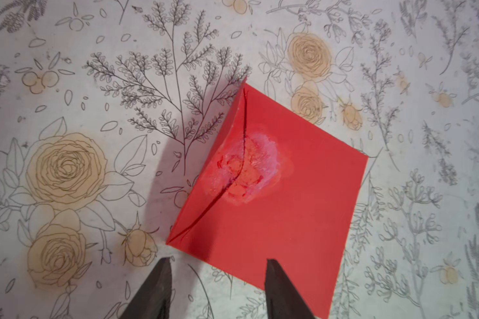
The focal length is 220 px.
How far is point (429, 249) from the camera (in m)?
0.156
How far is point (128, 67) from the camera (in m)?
0.131
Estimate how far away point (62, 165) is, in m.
0.114
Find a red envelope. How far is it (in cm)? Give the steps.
Location: (269, 205)
Opposite edges: (246, 281), (319, 128)
Span in the image = sqrt((319 - 246)**2 + (281 - 128)**2) = 170 px
Actual span ~ 9.5 cm
Depth = focal length * actual span / span in the image = 220 * 9.5 / 170 = 12.3 cm
